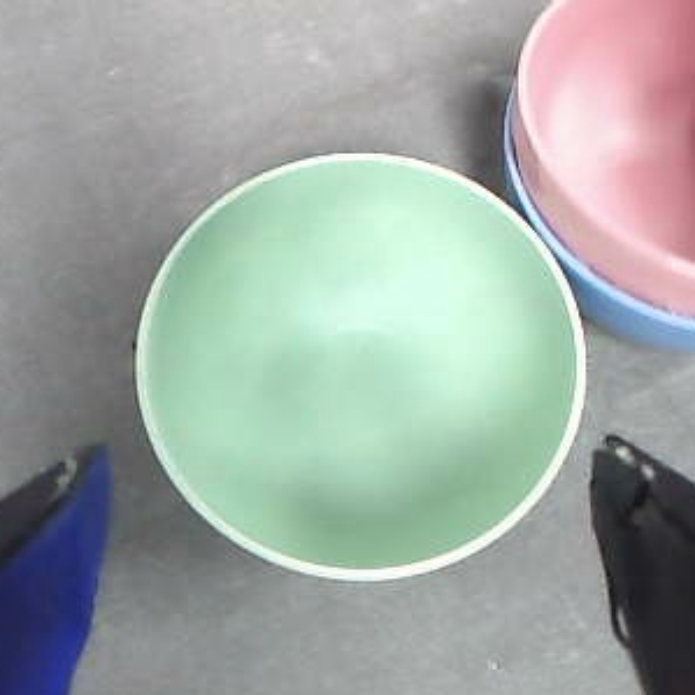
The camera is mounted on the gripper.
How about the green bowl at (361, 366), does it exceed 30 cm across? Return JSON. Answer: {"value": false}
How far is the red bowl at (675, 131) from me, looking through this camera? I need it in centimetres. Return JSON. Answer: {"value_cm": 44.2}
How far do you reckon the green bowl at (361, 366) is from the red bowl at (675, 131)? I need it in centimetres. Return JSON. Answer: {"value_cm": 16.4}
